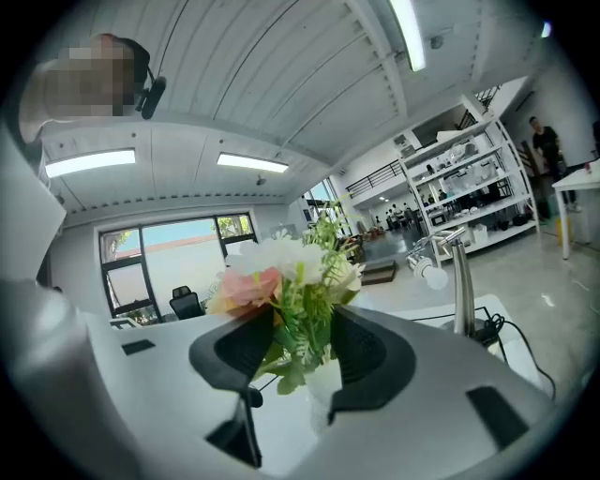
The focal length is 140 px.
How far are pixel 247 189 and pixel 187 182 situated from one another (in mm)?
1382

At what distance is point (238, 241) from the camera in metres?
3.355

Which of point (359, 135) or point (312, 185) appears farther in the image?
point (312, 185)

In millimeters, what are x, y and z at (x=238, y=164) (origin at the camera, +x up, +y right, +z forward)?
(1021, -891, 1764)

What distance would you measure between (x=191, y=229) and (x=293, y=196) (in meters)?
2.799

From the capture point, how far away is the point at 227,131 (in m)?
1.361

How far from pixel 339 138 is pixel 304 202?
2866 mm

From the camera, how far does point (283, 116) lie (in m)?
1.602

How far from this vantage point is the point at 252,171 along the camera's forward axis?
2588mm

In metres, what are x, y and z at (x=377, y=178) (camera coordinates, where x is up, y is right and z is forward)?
(2.674, 3.453, 5.747)

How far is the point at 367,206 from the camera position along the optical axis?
6.187 m

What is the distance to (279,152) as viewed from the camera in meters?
2.348

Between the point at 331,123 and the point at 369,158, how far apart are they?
4940 millimetres

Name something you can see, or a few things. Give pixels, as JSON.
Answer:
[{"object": "vase", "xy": [323, 380]}]

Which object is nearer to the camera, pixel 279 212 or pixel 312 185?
pixel 312 185

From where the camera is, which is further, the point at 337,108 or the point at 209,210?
the point at 209,210

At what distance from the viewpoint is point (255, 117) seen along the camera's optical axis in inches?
57.82

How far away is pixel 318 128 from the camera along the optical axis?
203.6cm
